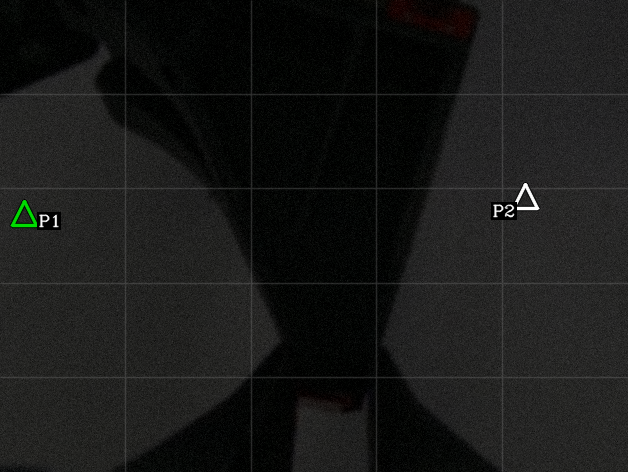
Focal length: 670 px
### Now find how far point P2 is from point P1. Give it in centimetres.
33.2 centimetres

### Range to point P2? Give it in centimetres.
47.1 centimetres

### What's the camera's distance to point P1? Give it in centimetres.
41.6 centimetres

